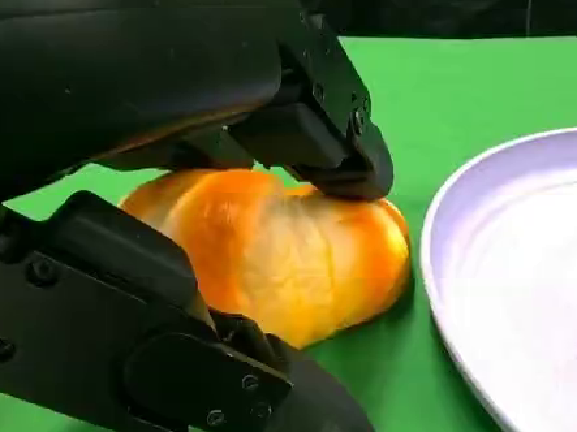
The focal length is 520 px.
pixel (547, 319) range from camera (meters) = 0.163
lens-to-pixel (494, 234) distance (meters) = 0.196
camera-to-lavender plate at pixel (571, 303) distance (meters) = 0.169
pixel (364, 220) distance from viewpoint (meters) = 0.157
